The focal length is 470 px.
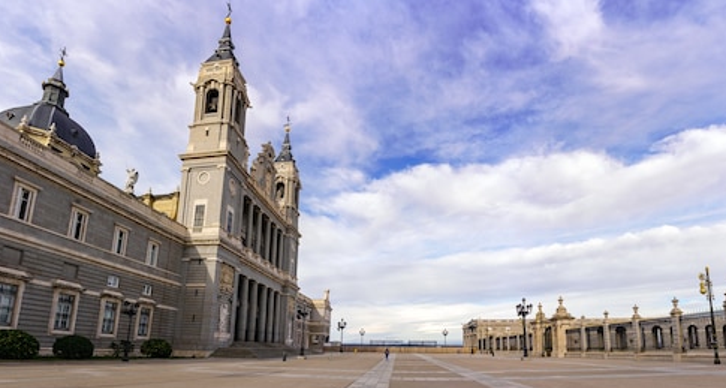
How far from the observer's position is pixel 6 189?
81.7ft

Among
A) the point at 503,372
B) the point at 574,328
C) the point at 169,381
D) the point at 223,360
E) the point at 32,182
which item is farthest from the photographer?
the point at 574,328

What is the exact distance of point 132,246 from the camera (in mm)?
35105

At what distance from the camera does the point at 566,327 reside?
48990 millimetres

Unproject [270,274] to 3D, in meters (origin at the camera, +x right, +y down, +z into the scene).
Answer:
(-11.47, 10.18, 58.95)

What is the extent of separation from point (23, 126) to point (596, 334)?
216 feet

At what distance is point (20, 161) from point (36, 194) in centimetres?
220

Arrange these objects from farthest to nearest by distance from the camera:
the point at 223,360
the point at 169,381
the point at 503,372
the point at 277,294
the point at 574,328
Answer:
the point at 277,294 > the point at 574,328 > the point at 223,360 > the point at 503,372 > the point at 169,381

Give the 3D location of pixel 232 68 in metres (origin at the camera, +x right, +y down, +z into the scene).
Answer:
(-13.19, -12.79, 49.45)

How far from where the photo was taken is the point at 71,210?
2952cm

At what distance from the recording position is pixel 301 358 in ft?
142

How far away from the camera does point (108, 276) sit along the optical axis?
32224 millimetres

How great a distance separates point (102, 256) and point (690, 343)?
2389 inches

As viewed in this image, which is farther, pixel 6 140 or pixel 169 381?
pixel 6 140

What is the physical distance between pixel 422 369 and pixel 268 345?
31.0 meters

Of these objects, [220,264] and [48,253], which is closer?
[48,253]

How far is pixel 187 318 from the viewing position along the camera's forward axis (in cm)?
3960

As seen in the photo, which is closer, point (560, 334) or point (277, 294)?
point (560, 334)

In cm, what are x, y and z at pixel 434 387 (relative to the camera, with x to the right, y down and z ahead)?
(230, 615, 1452)

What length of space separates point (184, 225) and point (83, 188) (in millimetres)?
13203

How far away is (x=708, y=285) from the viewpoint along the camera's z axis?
31.6 m

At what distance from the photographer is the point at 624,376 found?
1849 cm

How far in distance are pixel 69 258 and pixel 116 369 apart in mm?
12202
